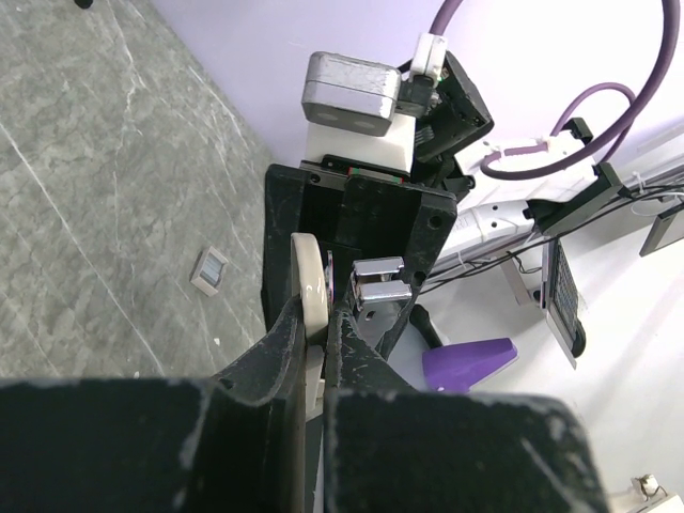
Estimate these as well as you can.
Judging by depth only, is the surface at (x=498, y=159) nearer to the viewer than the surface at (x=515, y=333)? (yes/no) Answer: yes
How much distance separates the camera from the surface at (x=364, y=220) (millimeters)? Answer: 232
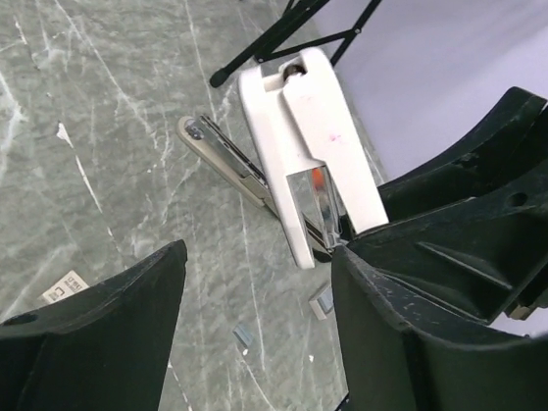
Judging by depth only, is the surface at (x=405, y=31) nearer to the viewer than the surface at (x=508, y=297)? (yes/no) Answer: no
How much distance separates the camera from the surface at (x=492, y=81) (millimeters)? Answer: 690
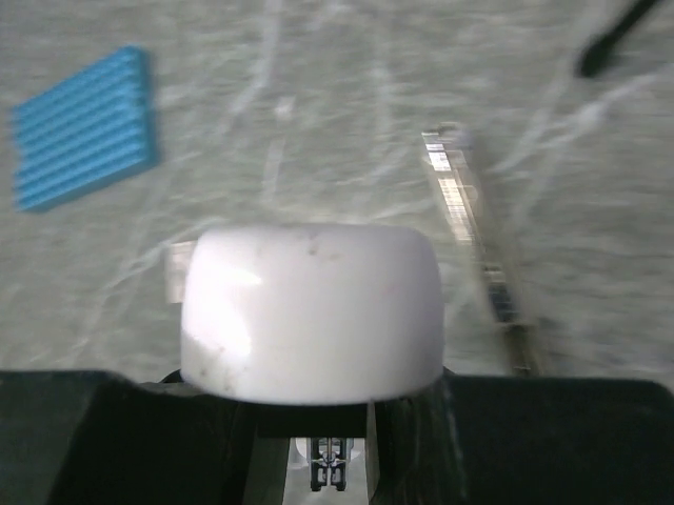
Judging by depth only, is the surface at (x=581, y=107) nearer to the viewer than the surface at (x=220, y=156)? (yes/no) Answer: yes
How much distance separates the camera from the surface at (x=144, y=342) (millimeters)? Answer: 396
